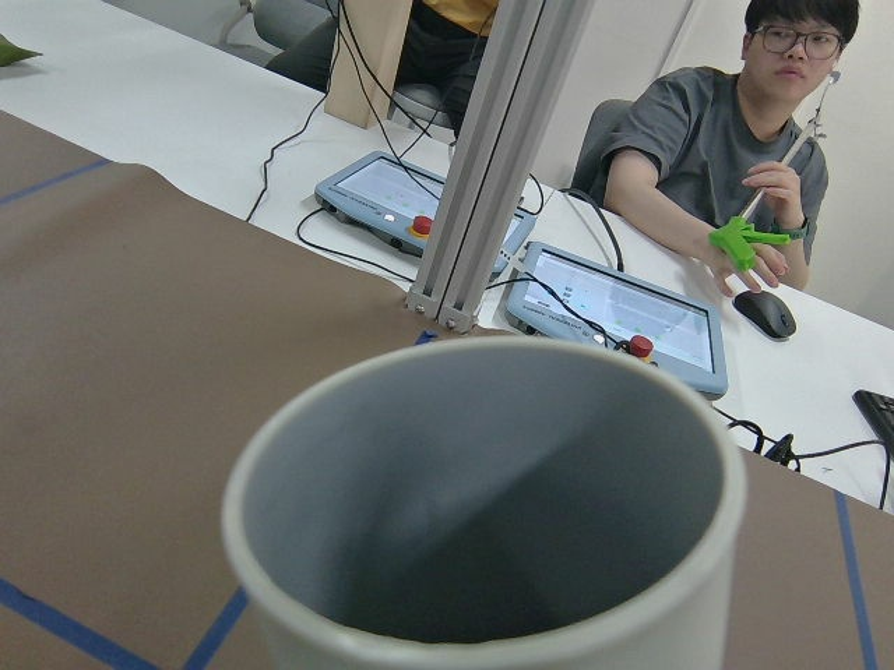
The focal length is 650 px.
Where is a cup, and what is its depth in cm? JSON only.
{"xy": [479, 503], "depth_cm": 15.5}
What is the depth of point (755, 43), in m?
1.19
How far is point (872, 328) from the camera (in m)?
1.16
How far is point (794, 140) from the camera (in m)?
1.33
